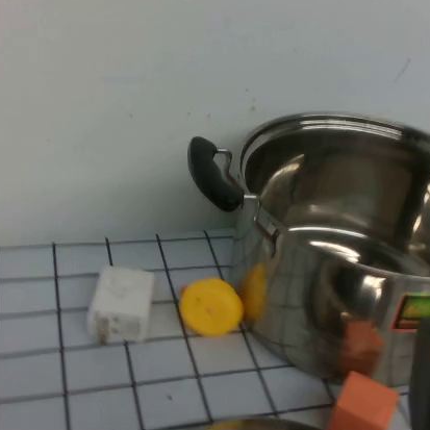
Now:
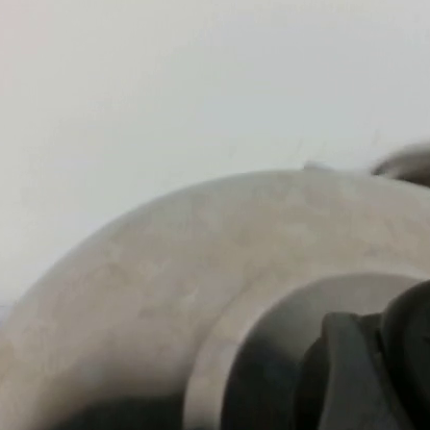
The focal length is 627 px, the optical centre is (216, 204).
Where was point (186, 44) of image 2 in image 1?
[97, 21]
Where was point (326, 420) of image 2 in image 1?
on the gripper
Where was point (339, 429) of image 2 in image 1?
on the gripper
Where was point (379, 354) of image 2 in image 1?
on the gripper
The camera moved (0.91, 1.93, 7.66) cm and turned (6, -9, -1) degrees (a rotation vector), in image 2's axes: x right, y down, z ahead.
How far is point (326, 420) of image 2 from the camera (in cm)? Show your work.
In image 1: it moves with the camera, so can't triangulate
Depth by eye: about 7.8 cm
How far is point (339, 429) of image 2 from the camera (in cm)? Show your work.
In image 1: it moves with the camera, so can't triangulate
Depth by eye: about 7.5 cm
